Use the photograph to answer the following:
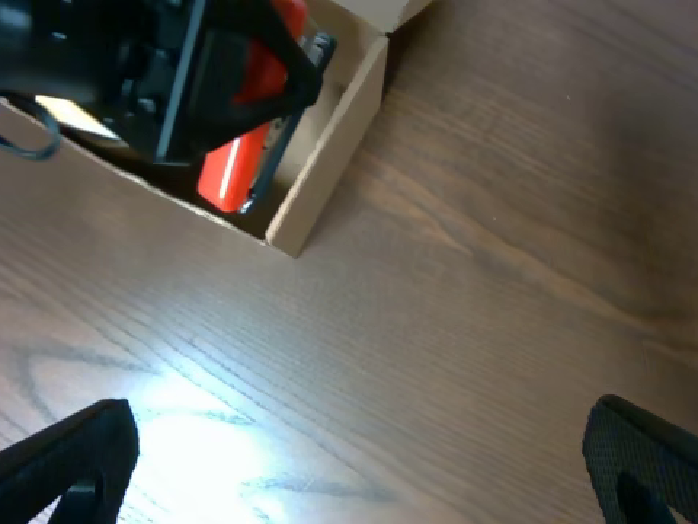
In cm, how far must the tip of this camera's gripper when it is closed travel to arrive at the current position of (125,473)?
4.6

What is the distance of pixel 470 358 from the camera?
0.341 meters

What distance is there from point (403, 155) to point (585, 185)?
139mm

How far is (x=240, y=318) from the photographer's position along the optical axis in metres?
0.349

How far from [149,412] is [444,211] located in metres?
0.262

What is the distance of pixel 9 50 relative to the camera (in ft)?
0.388

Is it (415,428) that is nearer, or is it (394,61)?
(415,428)

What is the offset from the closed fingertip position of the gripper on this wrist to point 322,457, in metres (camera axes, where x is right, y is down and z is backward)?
(-0.021, 0.106, -0.244)

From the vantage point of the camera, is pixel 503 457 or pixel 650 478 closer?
pixel 650 478

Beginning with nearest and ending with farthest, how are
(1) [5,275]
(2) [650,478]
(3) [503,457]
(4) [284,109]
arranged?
(2) [650,478], (4) [284,109], (3) [503,457], (1) [5,275]

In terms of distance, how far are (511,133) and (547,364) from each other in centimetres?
17.4

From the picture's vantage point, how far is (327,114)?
1.153ft

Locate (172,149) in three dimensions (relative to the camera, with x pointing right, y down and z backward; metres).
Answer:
(-0.056, -0.036, -0.149)

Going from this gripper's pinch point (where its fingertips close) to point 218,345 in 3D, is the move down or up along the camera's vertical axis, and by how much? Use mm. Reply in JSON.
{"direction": "down", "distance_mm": 27}

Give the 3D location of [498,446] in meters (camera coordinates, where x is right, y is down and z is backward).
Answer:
(0.107, 0.132, -0.335)

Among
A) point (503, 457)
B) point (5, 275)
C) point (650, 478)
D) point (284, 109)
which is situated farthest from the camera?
point (5, 275)

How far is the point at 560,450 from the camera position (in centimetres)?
33.4

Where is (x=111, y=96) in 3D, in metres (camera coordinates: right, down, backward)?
(-0.073, -0.051, -0.145)

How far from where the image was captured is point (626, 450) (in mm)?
79

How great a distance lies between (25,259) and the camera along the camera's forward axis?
1.171 ft

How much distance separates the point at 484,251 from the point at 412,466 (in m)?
0.164

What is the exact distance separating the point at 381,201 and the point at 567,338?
0.555ft

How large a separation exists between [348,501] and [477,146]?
10.89 inches

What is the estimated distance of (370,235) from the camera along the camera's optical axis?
1.152 feet

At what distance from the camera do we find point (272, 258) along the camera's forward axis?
0.352 metres

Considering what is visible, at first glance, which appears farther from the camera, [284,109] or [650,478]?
[284,109]

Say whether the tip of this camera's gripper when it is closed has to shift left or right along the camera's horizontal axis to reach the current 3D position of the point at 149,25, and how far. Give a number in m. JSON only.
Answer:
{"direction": "left", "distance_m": 0.063}
